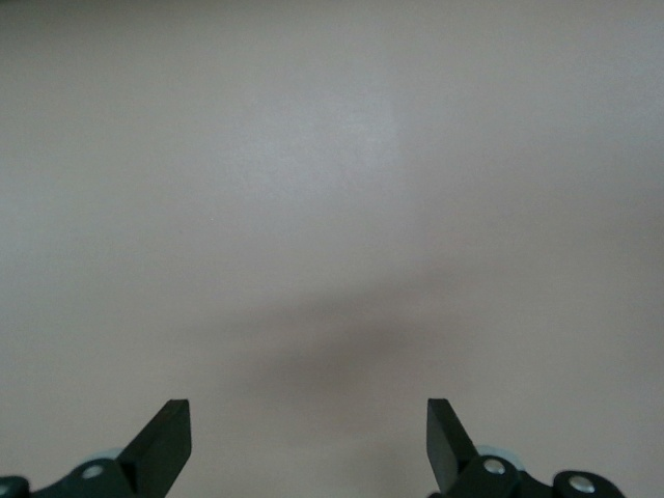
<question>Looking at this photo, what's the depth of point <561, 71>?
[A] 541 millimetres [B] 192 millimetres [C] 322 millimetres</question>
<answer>A</answer>
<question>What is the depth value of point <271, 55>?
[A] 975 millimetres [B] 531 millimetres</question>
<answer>B</answer>
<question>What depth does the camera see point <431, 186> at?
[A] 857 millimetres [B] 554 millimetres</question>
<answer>B</answer>
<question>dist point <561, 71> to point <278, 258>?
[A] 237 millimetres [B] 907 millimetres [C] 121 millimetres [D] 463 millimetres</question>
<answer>D</answer>
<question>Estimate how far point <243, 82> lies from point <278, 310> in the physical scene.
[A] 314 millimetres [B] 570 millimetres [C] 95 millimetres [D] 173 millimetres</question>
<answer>A</answer>
